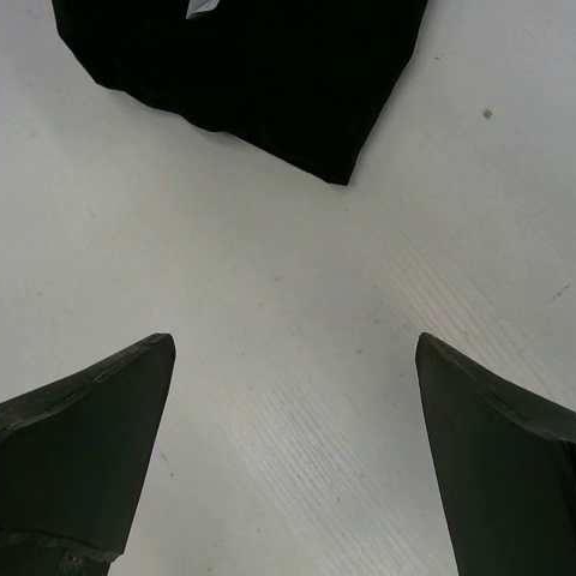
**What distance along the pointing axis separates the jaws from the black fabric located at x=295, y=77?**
Approximately 9.6 in.

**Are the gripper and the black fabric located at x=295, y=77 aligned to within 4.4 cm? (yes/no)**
Yes.

